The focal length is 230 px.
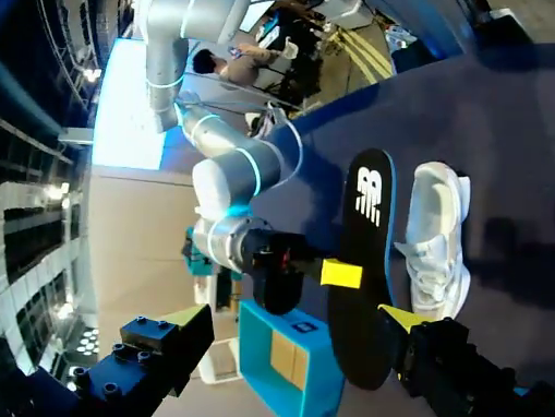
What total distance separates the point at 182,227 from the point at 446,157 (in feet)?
7.626

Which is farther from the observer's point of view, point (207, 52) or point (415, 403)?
point (207, 52)

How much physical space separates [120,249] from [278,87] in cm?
229.0

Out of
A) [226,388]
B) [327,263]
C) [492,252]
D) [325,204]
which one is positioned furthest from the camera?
[226,388]

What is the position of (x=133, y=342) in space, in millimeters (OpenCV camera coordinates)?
(-53, 46, 61)

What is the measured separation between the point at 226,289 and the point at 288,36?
7.588 feet

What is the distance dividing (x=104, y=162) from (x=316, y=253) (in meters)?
1.991

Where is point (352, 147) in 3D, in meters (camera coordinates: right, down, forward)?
(0.193, -0.159, 0.563)

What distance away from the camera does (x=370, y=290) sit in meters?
0.198

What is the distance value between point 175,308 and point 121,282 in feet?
2.292

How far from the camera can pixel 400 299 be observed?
39.4cm

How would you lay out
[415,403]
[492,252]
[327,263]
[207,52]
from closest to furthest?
[327,263] < [492,252] < [415,403] < [207,52]

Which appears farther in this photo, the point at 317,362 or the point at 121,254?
the point at 121,254

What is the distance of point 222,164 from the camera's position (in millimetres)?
388

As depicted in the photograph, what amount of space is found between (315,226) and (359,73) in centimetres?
154.1

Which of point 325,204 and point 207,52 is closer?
point 325,204

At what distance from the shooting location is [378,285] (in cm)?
19.0

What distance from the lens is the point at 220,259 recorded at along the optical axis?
1.250 feet

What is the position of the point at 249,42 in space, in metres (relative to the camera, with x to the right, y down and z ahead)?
(-0.357, -1.886, 2.107)

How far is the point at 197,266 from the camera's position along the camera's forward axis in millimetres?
1635

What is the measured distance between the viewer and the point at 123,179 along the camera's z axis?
181.5 centimetres

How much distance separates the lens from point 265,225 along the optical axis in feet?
1.257

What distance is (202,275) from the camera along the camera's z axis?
1.671m
